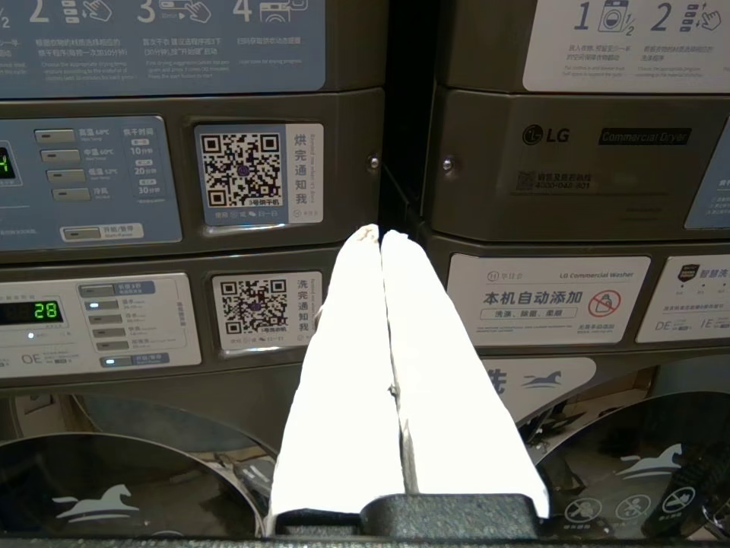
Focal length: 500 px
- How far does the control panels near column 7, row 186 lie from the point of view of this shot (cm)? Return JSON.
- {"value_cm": 36.7}
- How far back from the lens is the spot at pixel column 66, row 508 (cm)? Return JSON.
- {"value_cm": 58.4}
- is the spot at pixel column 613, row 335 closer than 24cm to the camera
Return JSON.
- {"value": false}
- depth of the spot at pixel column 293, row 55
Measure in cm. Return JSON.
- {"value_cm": 36.5}
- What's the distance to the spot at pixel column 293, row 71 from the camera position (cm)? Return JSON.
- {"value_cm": 37.0}
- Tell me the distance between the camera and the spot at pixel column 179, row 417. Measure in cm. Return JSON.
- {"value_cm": 53.2}
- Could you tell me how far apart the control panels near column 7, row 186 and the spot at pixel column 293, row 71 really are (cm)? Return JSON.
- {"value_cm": 23.7}
